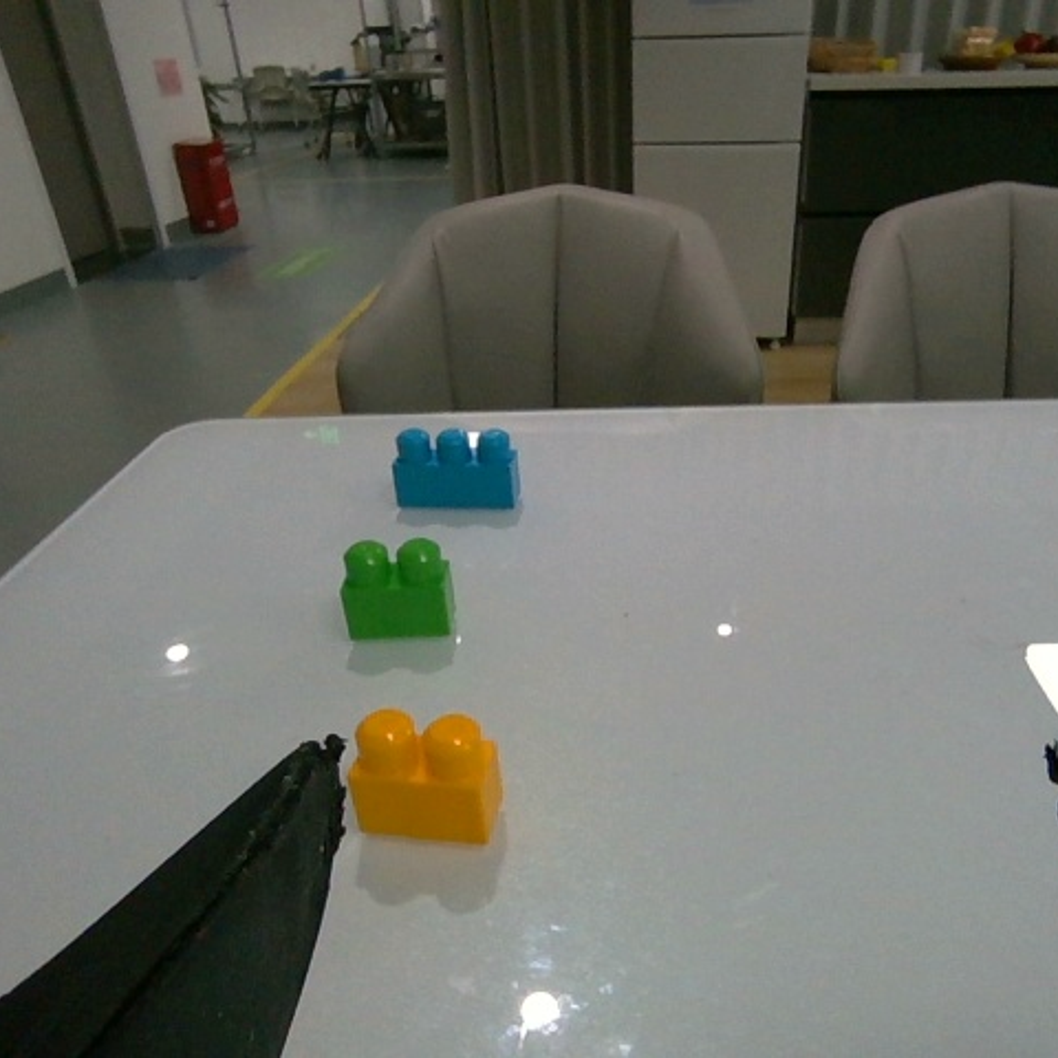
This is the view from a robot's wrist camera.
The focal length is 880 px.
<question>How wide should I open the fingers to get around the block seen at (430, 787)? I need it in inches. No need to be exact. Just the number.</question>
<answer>3</answer>
